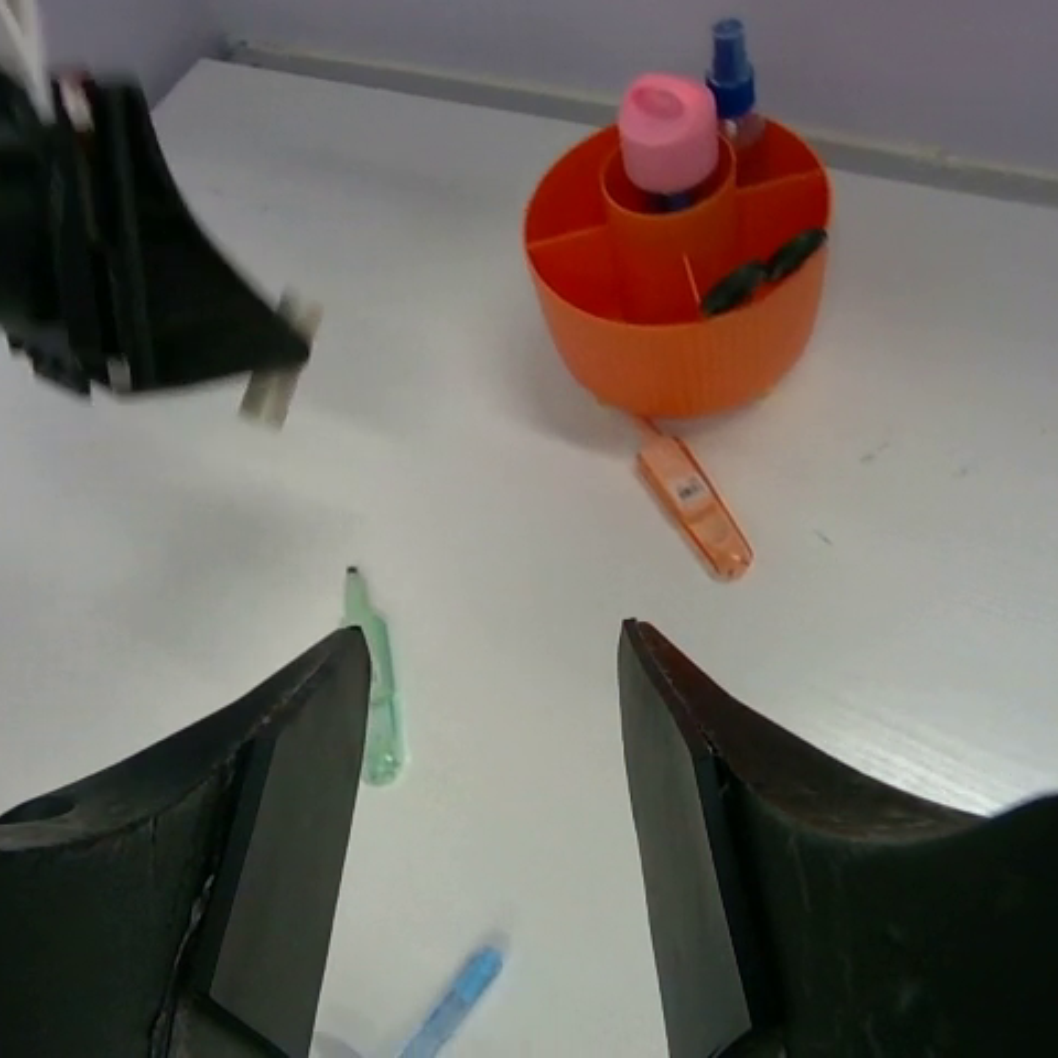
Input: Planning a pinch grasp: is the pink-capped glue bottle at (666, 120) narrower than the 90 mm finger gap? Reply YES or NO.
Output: YES.
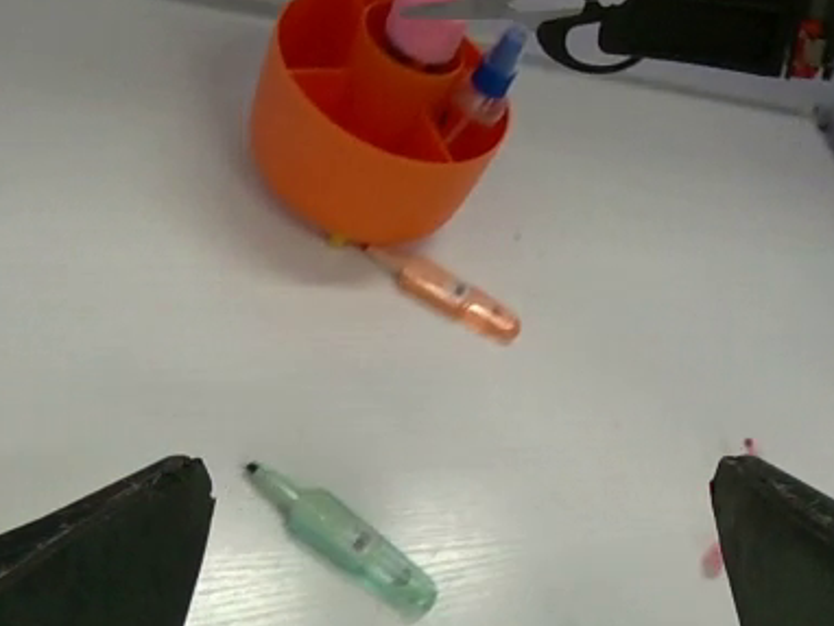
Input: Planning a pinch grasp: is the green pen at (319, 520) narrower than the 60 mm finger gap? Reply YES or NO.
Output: YES.
